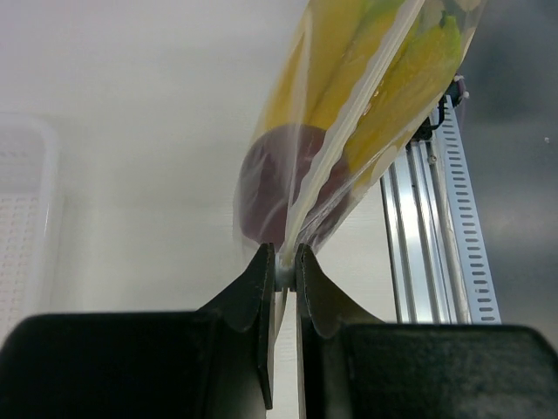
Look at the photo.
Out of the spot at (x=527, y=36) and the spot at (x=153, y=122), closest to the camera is the spot at (x=153, y=122).
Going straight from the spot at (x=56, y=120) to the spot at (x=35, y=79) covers 71 millimetres.
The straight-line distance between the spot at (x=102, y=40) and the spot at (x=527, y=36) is 701 millimetres.
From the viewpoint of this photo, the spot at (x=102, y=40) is 484 millimetres away.
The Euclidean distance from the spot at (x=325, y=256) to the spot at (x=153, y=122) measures 284 millimetres.
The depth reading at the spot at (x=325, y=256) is 418 millimetres.
